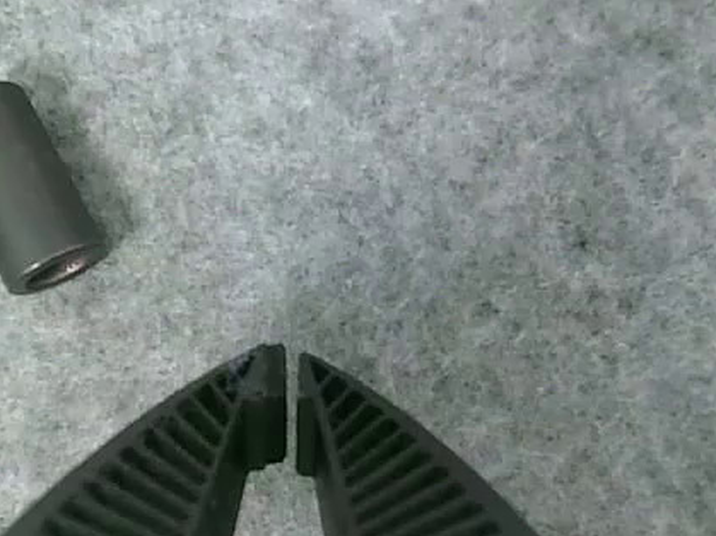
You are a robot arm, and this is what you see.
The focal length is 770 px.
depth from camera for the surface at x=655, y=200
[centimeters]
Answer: about 13.9 cm
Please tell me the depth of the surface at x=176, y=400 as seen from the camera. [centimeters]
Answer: about 11.3 cm
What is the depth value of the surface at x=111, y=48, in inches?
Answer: about 5.7 in
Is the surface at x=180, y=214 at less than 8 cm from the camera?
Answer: no
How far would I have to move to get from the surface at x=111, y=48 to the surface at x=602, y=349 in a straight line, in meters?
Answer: about 0.106 m
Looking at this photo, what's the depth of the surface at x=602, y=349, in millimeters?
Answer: about 138 mm
